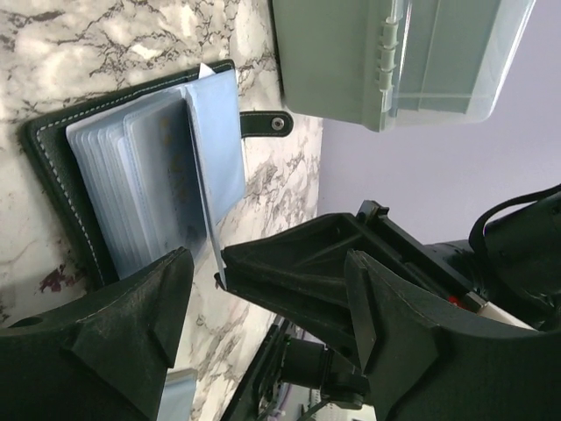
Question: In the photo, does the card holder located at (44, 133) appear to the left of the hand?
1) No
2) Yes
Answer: 2)

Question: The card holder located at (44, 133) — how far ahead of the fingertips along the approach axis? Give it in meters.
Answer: 0.012 m.

